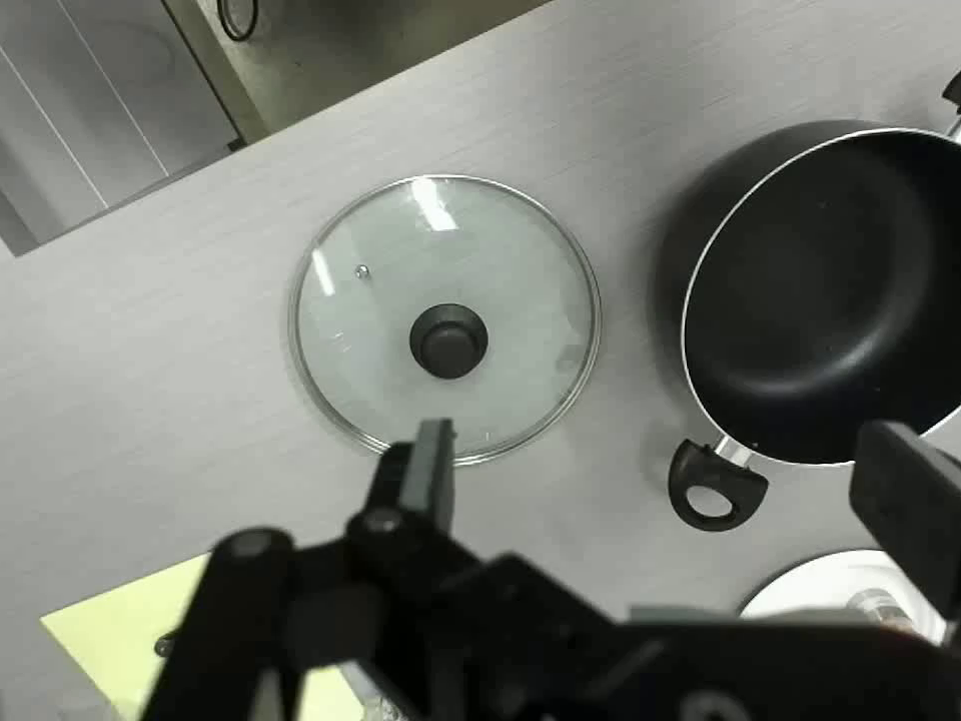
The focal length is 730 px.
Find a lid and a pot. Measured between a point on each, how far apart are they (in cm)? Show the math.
Lid: pixel (528, 326), depth ≈ 60.3 cm
Pot: pixel (851, 289), depth ≈ 60.7 cm
Difference across the image ≈ 26.9 cm
Depth difference = 60.7 - 60.3 = 0.4 cm
Straight-line distance = √(difference across the image² + depth difference²) = √(26.9² + 0.4²) = 26.9 cm
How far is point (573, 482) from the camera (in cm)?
67.1
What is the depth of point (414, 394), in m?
0.62
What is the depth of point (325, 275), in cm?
57.3
